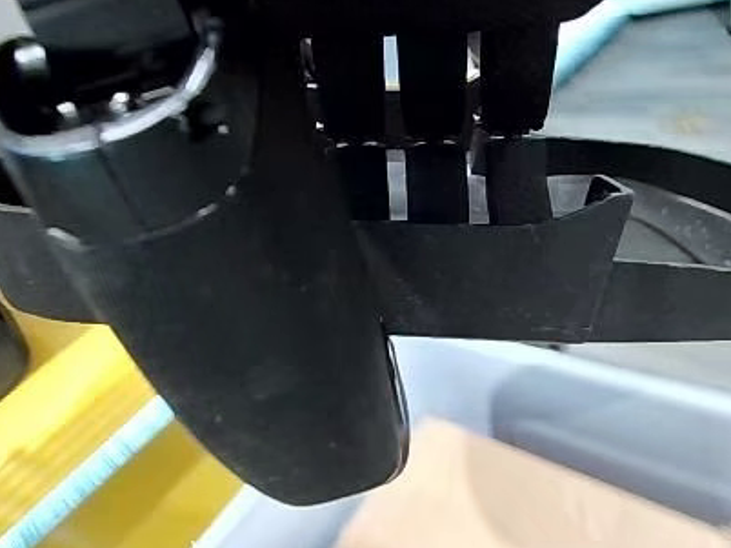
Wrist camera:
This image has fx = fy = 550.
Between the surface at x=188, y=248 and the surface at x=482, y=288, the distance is 5cm.
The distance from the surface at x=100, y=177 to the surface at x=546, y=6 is 5cm.
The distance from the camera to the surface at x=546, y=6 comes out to 6cm.
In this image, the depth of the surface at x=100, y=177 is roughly 5cm.
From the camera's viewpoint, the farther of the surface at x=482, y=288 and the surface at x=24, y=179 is the surface at x=482, y=288.
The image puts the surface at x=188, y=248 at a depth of 6cm.
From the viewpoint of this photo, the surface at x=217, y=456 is 8cm away.
